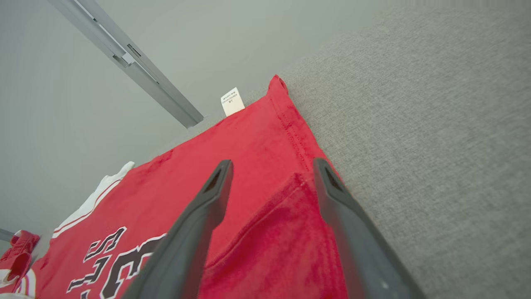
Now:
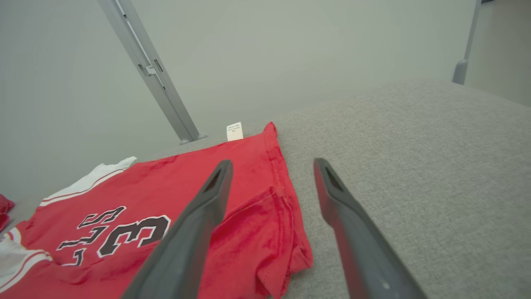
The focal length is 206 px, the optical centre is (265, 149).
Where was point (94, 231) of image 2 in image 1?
[97, 265]
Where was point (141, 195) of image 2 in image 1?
[140, 209]
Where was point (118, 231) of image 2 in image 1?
[120, 262]
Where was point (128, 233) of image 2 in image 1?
[130, 264]
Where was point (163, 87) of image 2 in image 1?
[148, 74]
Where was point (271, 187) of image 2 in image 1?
[297, 175]
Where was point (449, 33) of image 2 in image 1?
out of view
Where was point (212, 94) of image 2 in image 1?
[203, 67]
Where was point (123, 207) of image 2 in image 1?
[123, 227]
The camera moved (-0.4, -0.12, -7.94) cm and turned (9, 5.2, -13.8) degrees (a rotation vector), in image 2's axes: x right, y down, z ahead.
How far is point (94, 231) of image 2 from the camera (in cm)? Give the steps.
Match in image 1: (97, 265)
Lens distortion: too large to triangulate
Estimated depth: about 24.6 cm
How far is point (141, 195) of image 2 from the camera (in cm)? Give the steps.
Match in image 1: (140, 209)
Lens distortion: small
With the camera's turn undone = (140, 209) rotated by (-9, -5.2, 13.8) degrees = (89, 212)
Disparity in x = 89 - 141 = -52 px
Pixels from centre = 89 - 265 = -176 px
Depth = (focal length * move right - pixels from centre * move ahead) / disparity = (206 * (-0.4) - (-176) * (-7.94)) / (-52) = (-82.4 - 1397.44) / (-52) = -1479.84 / (-52) = 28.5 cm
